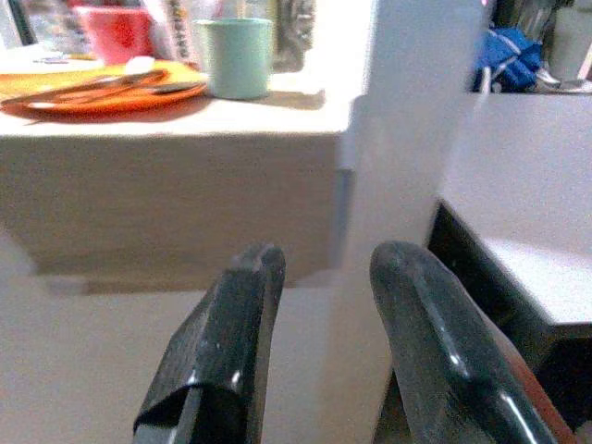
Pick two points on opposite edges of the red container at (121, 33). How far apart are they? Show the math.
Actual size ≈ 10.2 cm
Edges: (86, 36), (151, 32)
Size in the image = √((151 − 86)² + (36 − 32)²) = 65 px
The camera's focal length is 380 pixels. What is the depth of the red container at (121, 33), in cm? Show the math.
Distance = focal length × actual size ÷ size in the image = 380 × 10.2 ÷ 65 = 59.6 cm
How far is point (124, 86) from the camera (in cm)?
43.7
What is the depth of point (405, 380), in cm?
8.0
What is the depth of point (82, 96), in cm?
39.1
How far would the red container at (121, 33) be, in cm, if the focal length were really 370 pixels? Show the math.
Distance = focal length × actual size ÷ size in the image = 370 × 10.2 ÷ 65 = 58.1 cm
